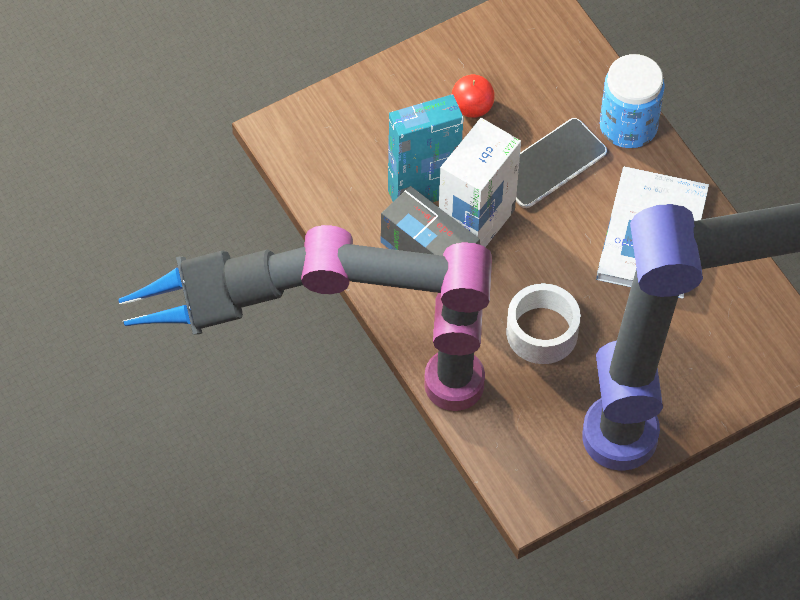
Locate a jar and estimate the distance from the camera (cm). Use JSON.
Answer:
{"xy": [632, 101], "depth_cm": 398.9}

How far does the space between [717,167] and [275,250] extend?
737mm

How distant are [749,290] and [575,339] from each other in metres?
0.25

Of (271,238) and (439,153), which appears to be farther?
(271,238)

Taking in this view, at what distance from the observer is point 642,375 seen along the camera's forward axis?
12.001 feet

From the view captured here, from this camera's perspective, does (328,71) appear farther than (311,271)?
Yes

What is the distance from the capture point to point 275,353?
4.66 metres

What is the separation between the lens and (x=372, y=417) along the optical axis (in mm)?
4605

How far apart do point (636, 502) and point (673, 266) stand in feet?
3.88

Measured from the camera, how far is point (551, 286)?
154.39 inches

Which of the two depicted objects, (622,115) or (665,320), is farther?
(622,115)

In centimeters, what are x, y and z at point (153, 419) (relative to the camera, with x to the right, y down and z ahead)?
(-38.2, 18.5, 459.9)

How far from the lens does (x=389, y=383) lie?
15.210 ft

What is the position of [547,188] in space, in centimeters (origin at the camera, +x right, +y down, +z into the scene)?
(20.1, -15.2, 404.5)

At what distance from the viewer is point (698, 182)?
4.04 m

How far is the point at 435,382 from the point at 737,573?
832 millimetres

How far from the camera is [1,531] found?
14.762 ft

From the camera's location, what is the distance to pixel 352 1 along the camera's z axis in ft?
16.41
